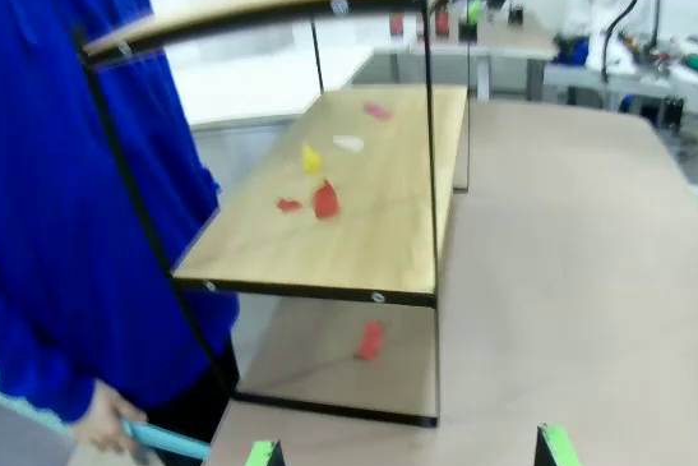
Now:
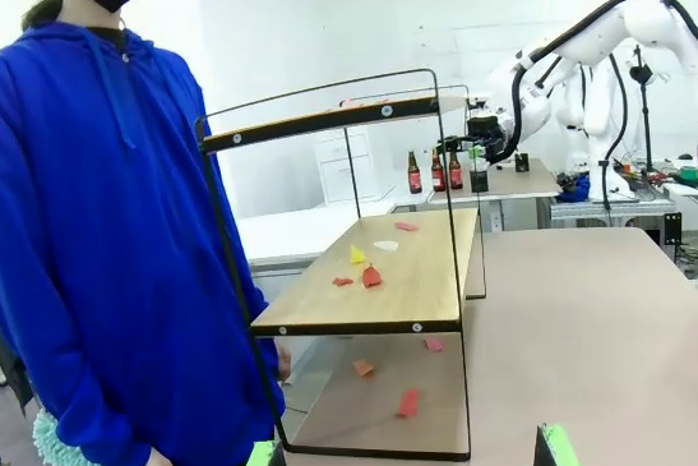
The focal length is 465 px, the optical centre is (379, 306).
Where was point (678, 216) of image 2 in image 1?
[680, 102]
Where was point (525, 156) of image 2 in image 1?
[519, 11]
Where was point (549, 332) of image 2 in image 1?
[539, 250]
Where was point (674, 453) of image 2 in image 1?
[665, 442]
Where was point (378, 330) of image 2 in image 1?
[327, 296]
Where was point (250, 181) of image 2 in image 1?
hidden
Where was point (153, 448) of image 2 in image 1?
[97, 380]
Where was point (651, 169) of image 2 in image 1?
[655, 46]
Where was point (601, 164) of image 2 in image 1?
[604, 33]
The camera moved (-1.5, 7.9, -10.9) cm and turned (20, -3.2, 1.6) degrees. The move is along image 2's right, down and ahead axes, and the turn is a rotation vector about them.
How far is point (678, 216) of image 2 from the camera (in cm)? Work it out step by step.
Match in image 1: (680, 102)
Lens distortion: too large to triangulate
Depth ≈ 184.2 cm
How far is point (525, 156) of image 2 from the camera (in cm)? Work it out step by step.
Match in image 1: (519, 11)
Lens distortion: too large to triangulate
Depth ≈ 254.4 cm
